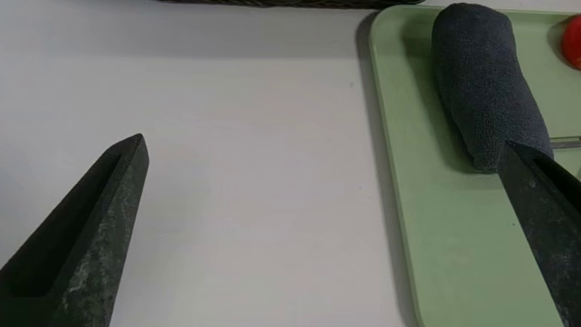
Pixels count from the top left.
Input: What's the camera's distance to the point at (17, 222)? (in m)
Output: 0.283m
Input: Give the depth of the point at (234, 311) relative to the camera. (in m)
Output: 0.284m
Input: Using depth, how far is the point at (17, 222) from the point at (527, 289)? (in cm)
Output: 33.2cm
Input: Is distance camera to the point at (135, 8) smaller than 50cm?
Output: yes
